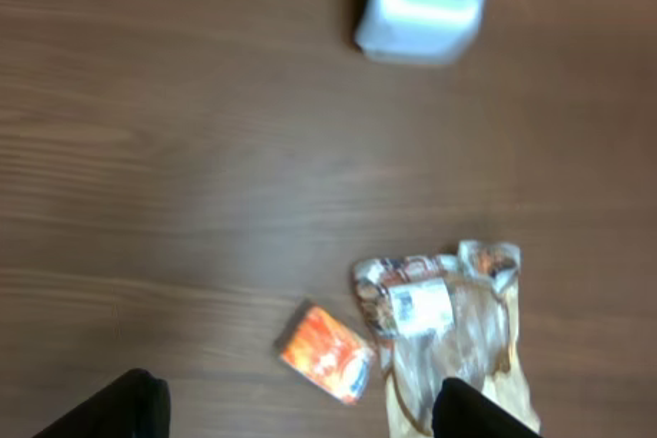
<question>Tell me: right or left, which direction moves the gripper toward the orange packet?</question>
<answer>right</answer>
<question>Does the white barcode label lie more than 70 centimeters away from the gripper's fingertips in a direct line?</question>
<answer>no</answer>
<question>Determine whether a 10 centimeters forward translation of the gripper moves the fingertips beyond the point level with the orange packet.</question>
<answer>no</answer>
